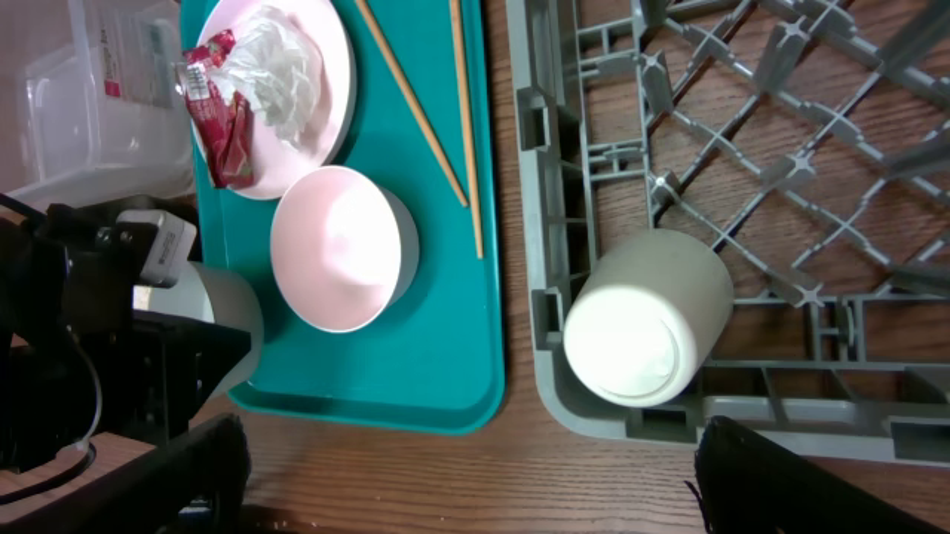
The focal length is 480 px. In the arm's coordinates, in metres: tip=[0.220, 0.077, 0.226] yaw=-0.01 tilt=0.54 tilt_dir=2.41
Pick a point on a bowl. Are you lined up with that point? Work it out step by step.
Bowl: pixel (345, 238)
Where the gripper would land: (588, 325)
Error right in the image ≈ -0.214 m
Error up in the image ≈ 0.032 m
Image right, in the arm's axes = (cos(yaw), sin(yaw)) = (cos(-0.01), sin(-0.01)) = (1.000, -0.010)
Image up, in the arm's axes = (-sin(yaw), cos(yaw)) = (0.010, 1.000)
Move = error right × image right + error up × image up = -0.214 × (1.000, -0.010) + 0.032 × (0.010, 1.000) = (-0.214, 0.034) m
Goal = tip + move = (0.220, 0.077) + (-0.214, 0.034) = (0.006, 0.111) m
Distance to move = √((-0.214)² + 0.034²) = 0.217 m
Lined up (within 0.02 m)? 0.217 ≥ 0.02, so no
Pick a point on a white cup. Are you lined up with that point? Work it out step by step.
White cup: pixel (650, 310)
Where the gripper would land: (588, 325)
Error right in the image ≈ 0.025 m
Error up in the image ≈ 0.009 m
Image right, in the arm's axes = (cos(yaw), sin(yaw)) = (cos(-0.01), sin(-0.01)) = (1.000, -0.010)
Image up, in the arm's axes = (-sin(yaw), cos(yaw)) = (0.010, 1.000)
Move = error right × image right + error up × image up = 0.025 × (1.000, -0.010) + 0.009 × (0.010, 1.000) = (0.025, 0.009) m
Goal = tip + move = (0.220, 0.077) + (0.025, 0.009) = (0.245, 0.086) m
Distance to move = √(0.025² + 0.009²) = 0.027 m
Lined up (within 0.02 m)? 0.027 ≥ 0.02, so no
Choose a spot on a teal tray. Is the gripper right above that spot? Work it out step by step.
Teal tray: pixel (407, 376)
Where the gripper would land: (588, 325)
Error right in the image ≈ -0.161 m
Error up in the image ≈ -0.077 m
Image right, in the arm's axes = (cos(yaw), sin(yaw)) = (cos(-0.01), sin(-0.01)) = (1.000, -0.010)
Image up, in the arm's axes = (-sin(yaw), cos(yaw)) = (0.010, 1.000)
Move = error right × image right + error up × image up = -0.161 × (1.000, -0.010) + (-0.077) × (0.010, 1.000) = (-0.162, -0.075) m
Goal = tip + move = (0.220, 0.077) + (-0.162, -0.075) = (0.058, 0.002) m
Distance to move = √((-0.162)² + (-0.075)²) = 0.179 m
Lined up (within 0.02 m)? 0.179 ≥ 0.02, so no
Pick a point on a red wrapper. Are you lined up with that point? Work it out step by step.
Red wrapper: pixel (223, 120)
Where the gripper would land: (588, 325)
Error right in the image ≈ -0.334 m
Error up in the image ≈ 0.133 m
Image right, in the arm's axes = (cos(yaw), sin(yaw)) = (cos(-0.01), sin(-0.01)) = (1.000, -0.010)
Image up, in the arm's axes = (-sin(yaw), cos(yaw)) = (0.010, 1.000)
Move = error right × image right + error up × image up = -0.334 × (1.000, -0.010) + 0.133 × (0.010, 1.000) = (-0.333, 0.136) m
Goal = tip + move = (0.220, 0.077) + (-0.333, 0.136) = (-0.113, 0.213) m
Distance to move = √((-0.333)² + 0.136²) = 0.360 m
Lined up (within 0.02 m)? 0.360 ≥ 0.02, so no
